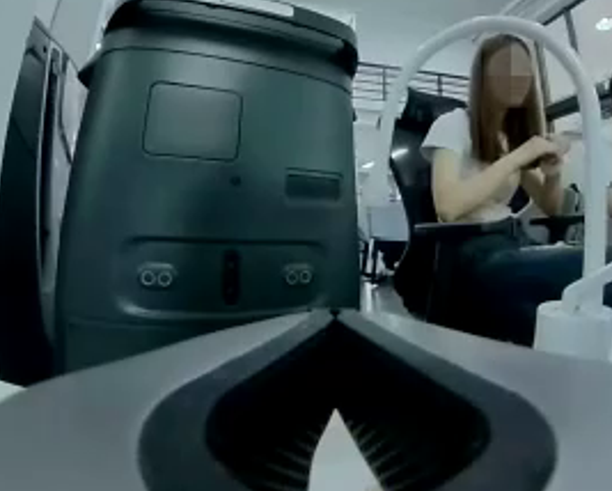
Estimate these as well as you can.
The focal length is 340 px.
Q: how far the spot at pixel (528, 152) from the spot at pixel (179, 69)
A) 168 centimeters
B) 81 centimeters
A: B
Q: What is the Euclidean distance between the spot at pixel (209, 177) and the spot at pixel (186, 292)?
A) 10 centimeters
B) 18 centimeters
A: B
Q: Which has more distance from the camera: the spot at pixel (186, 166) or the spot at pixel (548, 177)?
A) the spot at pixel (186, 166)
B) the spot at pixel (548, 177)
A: B
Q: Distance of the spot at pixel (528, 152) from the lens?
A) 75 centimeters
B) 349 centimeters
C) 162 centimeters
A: A
